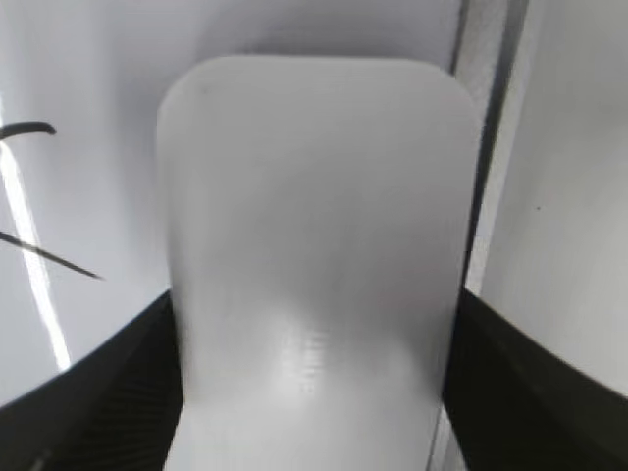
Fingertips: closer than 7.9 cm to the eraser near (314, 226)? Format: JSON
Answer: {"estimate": true}
